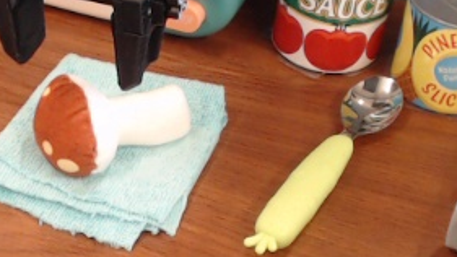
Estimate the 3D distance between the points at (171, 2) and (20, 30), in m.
0.08
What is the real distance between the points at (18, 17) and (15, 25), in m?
0.004
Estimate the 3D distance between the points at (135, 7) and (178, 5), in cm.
1.8
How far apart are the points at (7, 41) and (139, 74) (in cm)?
6.5
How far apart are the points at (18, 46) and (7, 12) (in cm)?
2.0
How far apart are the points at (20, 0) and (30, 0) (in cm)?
1.0
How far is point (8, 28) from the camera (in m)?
0.45
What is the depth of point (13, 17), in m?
0.44
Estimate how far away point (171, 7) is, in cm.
41.3
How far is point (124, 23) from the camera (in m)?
0.42
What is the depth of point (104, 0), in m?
0.42
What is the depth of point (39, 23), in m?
0.47
